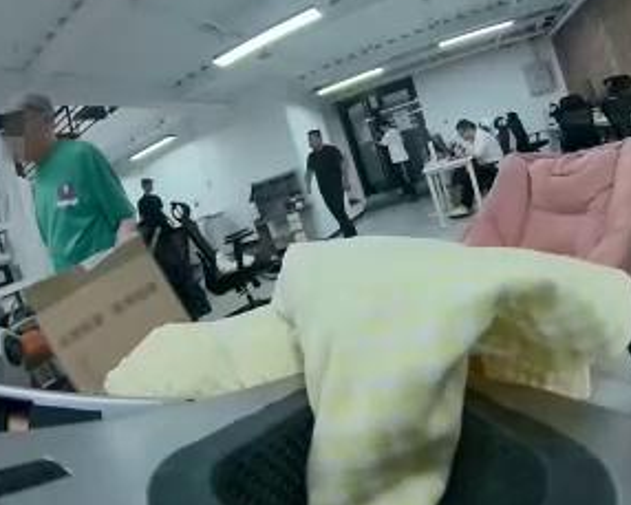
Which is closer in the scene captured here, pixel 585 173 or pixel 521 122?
pixel 585 173

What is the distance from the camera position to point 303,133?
5.193 meters

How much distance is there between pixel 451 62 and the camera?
4597 millimetres

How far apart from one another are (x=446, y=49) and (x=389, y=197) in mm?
2713

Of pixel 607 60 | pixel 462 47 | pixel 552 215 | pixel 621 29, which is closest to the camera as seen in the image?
pixel 552 215

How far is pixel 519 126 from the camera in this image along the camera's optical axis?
15.221ft

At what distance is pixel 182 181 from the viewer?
5.837 meters

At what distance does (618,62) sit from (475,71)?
2.278 metres

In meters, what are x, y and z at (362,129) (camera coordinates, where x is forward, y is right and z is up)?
(5.387, 0.763, 2.109)

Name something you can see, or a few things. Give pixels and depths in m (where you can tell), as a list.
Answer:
- cloth (382, 395)
- chair (570, 199): 0.877 m

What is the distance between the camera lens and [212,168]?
5.604m

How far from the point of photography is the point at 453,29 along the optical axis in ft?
13.831

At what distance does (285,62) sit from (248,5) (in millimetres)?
1859

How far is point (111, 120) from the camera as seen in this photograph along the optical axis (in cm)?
523.4

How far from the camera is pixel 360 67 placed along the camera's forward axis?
4.925m

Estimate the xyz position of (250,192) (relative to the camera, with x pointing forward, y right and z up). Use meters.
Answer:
(5.480, -1.083, 0.958)

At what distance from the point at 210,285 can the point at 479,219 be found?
228.5 cm

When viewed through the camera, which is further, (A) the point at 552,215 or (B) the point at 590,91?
(B) the point at 590,91
